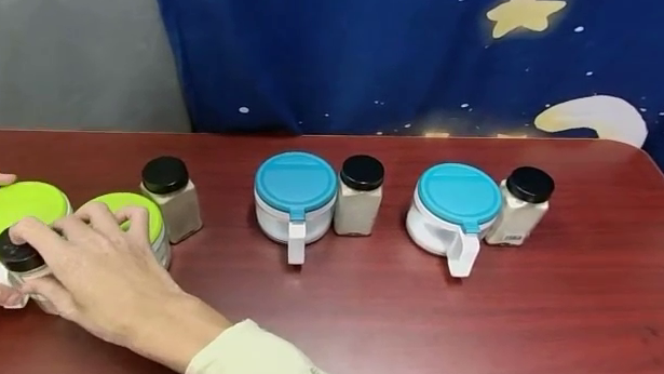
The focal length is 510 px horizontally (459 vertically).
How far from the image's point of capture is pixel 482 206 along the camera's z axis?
1.692 ft

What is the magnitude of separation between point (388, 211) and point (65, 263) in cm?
34.7

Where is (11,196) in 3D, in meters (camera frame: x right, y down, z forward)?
(-0.297, 0.010, 0.462)

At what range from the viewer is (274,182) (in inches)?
20.04

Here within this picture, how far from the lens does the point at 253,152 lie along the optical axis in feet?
2.12

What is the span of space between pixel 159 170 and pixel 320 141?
0.24 meters

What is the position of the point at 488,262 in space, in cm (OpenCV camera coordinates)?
(16.9, 8.9, 57.3)

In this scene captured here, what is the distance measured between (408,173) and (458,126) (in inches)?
4.81

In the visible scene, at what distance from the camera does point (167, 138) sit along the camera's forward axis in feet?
2.15

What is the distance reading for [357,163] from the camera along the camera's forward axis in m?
0.50

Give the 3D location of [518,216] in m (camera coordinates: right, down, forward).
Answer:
(0.189, 0.032, 0.534)

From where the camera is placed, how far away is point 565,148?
0.69m

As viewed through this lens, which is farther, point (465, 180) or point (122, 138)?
point (122, 138)

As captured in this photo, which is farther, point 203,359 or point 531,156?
point 531,156

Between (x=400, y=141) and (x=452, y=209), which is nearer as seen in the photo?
(x=452, y=209)

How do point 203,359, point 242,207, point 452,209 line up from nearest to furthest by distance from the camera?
point 203,359
point 452,209
point 242,207

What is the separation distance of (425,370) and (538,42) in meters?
0.40

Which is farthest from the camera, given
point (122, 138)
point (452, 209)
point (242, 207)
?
point (122, 138)

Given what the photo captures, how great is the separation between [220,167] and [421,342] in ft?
1.03

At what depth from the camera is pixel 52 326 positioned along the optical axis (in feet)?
1.53

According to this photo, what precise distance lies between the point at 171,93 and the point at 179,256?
21.1cm

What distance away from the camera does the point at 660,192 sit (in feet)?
2.13

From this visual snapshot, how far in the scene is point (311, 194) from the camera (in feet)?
1.67
